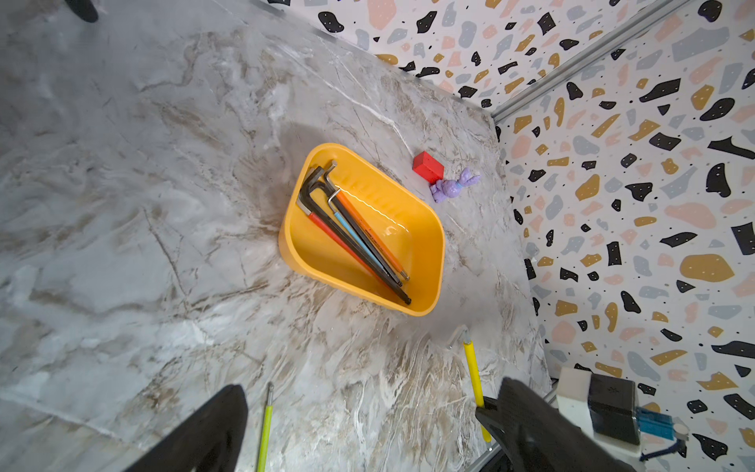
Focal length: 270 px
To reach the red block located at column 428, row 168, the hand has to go right.
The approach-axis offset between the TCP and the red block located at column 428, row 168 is 43.6 centimetres.
